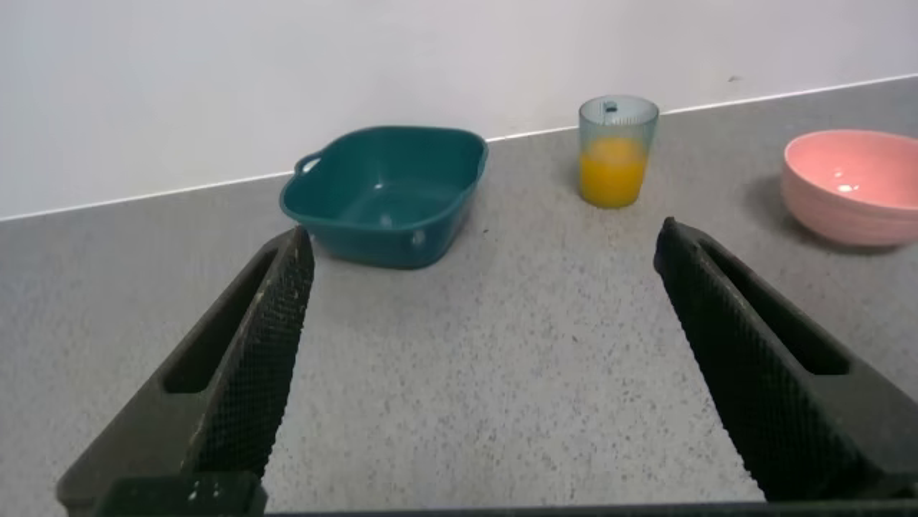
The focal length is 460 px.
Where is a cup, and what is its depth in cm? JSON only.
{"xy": [604, 109], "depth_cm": 54.1}
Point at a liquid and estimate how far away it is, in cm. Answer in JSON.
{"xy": [613, 158], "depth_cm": 50.7}
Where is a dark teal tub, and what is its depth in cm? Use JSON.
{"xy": [380, 196], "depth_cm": 62.0}
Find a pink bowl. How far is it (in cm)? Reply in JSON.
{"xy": [849, 180], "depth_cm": 49.4}
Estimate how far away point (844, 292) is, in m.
0.421
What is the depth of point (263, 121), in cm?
67.2
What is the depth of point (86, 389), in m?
0.434
